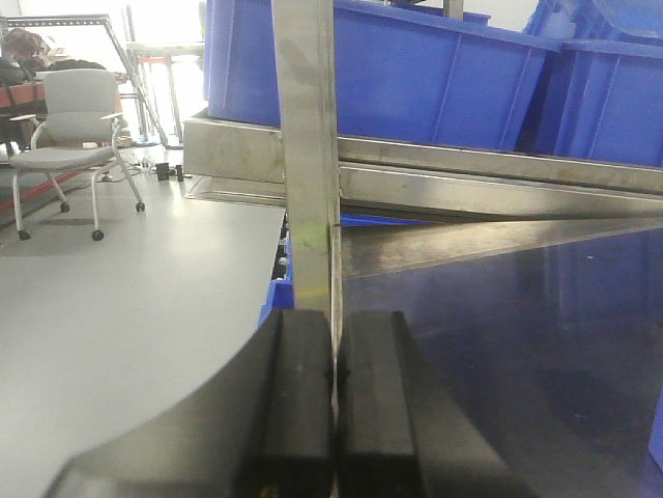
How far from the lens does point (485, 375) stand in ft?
1.104

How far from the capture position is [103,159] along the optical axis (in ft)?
8.701

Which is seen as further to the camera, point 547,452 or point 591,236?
point 591,236

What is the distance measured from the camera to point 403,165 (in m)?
0.641

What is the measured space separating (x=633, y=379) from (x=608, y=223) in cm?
32.4

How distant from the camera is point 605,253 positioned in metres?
0.520

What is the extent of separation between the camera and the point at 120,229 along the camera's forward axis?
2.592 m

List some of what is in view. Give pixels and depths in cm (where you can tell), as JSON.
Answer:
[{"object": "steel post", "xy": [309, 156], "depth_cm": 58.3}, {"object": "office chair", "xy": [67, 135]}]

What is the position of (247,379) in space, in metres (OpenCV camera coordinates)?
(-0.012, 0.025, 0.087)

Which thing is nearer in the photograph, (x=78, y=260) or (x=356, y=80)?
(x=356, y=80)

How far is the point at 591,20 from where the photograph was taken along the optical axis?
26.88 inches

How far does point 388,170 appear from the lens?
0.609m

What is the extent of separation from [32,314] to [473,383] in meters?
1.876

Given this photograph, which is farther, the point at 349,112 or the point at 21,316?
the point at 21,316

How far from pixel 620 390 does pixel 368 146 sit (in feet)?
1.279

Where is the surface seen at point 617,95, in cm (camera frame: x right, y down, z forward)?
(37.2, -16.6, 65.1)

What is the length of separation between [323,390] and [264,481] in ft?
0.066

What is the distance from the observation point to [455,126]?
2.328 feet
